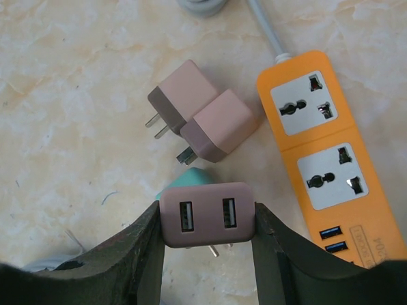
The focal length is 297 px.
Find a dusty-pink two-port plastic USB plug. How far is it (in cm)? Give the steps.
Location: (207, 231)
Edge pixels: (205, 185), (210, 244)
Apparent size = √((210 − 205)² + (244 − 185)²) = 59 px
True size ≈ 2.5 cm
Depth = focal length × true size / apparent size = 297 × 2.5 / 59 = 12.6 cm
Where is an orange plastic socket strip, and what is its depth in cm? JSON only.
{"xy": [323, 160], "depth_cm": 18.2}
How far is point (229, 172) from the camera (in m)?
0.229
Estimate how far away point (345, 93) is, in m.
0.211
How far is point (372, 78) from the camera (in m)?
0.207
